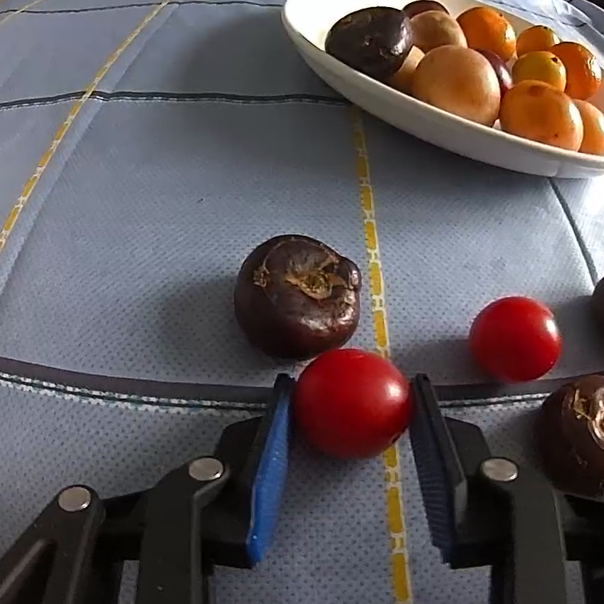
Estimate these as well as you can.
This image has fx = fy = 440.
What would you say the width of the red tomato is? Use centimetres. 3.1 cm
